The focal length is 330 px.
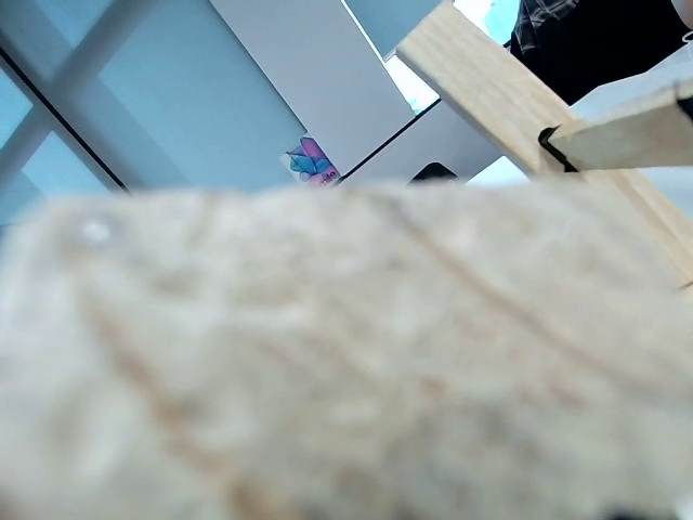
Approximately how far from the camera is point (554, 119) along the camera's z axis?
18.5 cm

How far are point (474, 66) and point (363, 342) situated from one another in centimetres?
18.1

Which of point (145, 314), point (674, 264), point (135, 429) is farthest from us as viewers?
point (674, 264)

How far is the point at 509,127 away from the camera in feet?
0.618

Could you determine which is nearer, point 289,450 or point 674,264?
point 289,450

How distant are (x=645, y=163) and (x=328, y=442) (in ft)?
0.477

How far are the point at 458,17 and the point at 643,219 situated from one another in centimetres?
15.1

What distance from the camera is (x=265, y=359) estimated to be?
3.33 inches

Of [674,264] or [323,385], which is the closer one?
[323,385]

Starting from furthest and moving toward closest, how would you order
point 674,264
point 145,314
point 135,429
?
point 674,264 > point 145,314 > point 135,429

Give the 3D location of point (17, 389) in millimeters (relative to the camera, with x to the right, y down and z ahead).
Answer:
(-74, 25, 72)

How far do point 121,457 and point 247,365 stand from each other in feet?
0.098

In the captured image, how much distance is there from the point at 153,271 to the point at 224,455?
0.181 feet

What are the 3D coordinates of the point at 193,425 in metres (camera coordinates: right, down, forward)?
(-0.034, 0.032, 0.071)

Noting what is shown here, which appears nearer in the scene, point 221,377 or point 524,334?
point 221,377

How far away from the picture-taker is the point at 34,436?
67 mm

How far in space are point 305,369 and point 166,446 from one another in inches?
1.32

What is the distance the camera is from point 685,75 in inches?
18.34

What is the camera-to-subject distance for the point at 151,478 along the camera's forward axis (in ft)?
0.212

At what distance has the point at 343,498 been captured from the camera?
0.076 metres

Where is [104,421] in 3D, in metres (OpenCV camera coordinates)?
(-0.054, 0.032, 0.072)

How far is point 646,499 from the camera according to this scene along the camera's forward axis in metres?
0.081

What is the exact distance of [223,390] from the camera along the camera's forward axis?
0.255 ft
